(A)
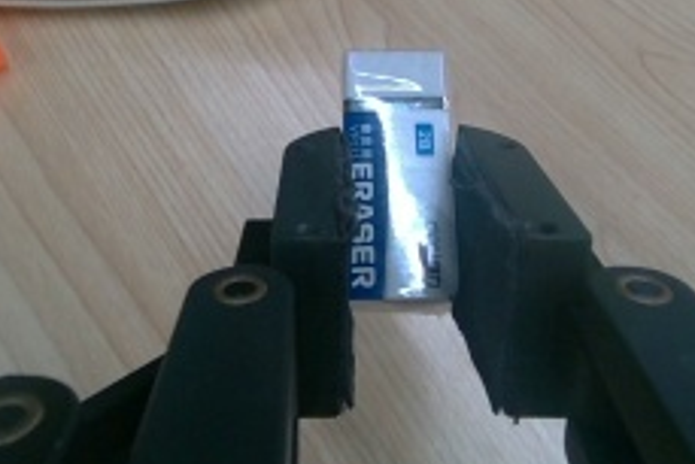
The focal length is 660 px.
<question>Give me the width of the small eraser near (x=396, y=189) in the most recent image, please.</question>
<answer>13 millimetres or so.</answer>
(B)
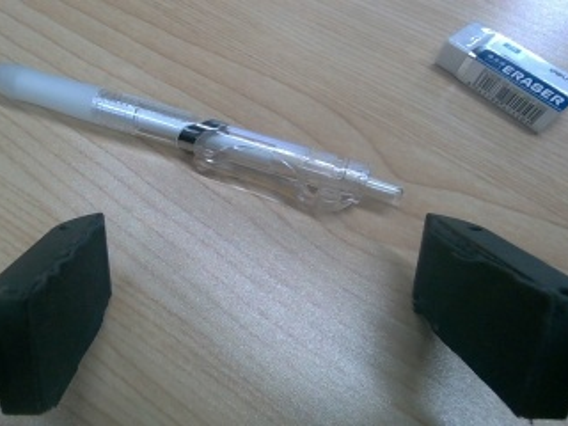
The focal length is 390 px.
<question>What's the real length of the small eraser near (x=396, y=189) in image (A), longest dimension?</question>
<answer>around 35 millimetres</answer>
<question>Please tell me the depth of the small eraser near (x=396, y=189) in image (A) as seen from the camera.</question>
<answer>The small eraser near (x=396, y=189) in image (A) sits about 89 millimetres away.</answer>
